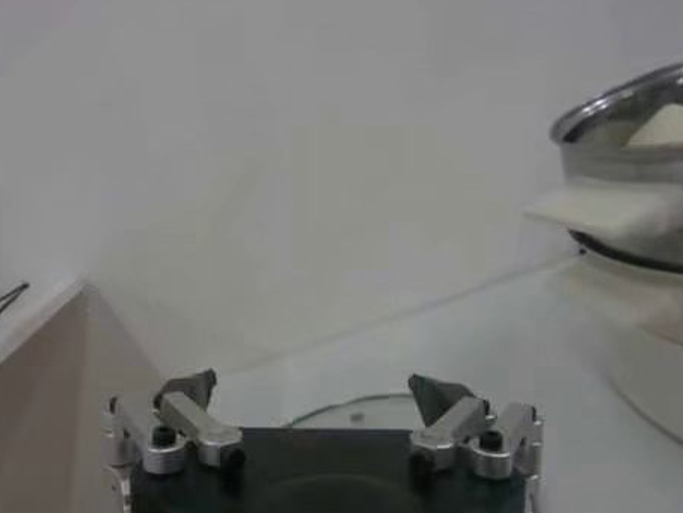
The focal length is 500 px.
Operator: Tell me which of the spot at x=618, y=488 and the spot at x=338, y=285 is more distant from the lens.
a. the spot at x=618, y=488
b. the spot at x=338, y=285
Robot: b. the spot at x=338, y=285
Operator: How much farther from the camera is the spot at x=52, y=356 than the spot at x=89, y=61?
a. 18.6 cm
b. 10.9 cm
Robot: b. 10.9 cm
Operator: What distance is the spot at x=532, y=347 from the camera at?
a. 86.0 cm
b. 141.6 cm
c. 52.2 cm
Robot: c. 52.2 cm
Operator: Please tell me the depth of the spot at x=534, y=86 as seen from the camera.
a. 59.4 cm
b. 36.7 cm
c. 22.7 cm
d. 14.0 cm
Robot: a. 59.4 cm
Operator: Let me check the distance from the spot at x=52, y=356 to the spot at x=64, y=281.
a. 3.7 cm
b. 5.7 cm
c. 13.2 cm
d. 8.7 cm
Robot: c. 13.2 cm
